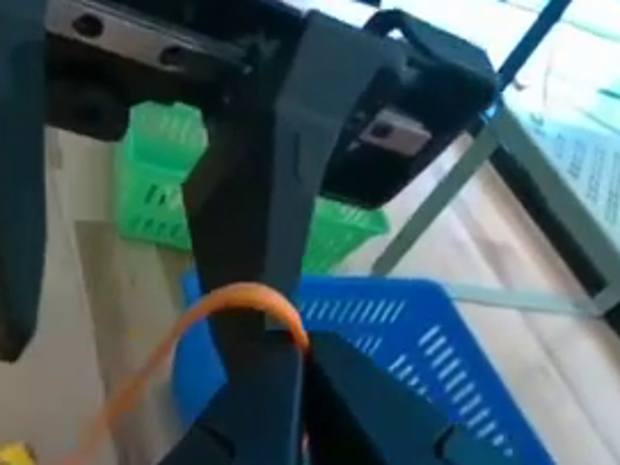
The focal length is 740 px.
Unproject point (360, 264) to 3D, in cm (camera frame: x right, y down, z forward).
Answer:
(3.1, 2.0, 47.9)

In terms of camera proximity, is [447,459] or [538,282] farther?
[538,282]

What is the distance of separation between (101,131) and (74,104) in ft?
0.036

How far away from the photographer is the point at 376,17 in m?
0.184

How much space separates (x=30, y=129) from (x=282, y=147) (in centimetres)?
5.1

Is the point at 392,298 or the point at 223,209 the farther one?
the point at 392,298

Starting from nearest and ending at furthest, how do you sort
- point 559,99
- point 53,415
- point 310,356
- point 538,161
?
point 310,356, point 53,415, point 538,161, point 559,99

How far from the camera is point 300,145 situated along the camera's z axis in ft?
0.495

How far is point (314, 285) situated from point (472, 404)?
9.8cm

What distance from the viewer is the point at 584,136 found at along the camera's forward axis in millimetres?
421

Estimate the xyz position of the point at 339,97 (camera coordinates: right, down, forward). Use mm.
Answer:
(6, -29, 158)

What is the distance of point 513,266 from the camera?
57.5 centimetres

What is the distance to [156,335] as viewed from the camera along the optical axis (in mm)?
353

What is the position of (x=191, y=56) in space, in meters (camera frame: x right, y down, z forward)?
(-0.027, -0.040, 0.167)

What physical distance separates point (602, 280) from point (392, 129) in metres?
0.455

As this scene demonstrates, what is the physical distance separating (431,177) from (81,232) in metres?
0.324

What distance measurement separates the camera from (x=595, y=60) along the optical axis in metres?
4.256

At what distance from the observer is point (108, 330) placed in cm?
33.9

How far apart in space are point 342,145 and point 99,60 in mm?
68

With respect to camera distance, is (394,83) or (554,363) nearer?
(394,83)

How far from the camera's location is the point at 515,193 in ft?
2.195

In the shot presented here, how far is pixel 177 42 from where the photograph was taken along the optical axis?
163 millimetres

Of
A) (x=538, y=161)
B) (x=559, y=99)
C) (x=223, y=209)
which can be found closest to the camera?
(x=223, y=209)
